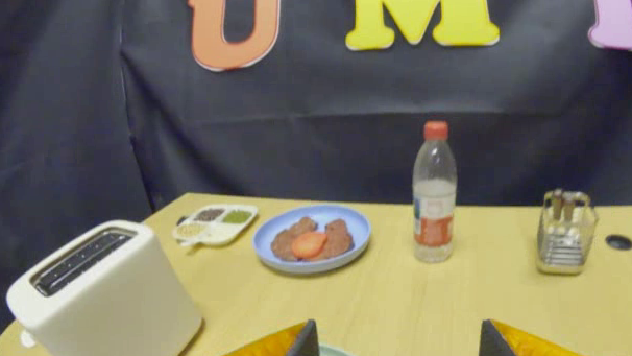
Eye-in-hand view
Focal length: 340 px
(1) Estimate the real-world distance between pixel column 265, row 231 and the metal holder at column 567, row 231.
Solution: 0.522 m
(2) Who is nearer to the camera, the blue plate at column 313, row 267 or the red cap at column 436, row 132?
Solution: the red cap
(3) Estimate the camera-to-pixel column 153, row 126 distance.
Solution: 1.021 m
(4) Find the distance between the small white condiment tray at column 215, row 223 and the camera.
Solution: 0.707 m
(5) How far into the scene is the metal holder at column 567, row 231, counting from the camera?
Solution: 0.379 m
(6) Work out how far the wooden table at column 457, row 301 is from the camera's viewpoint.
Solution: 0.386 m
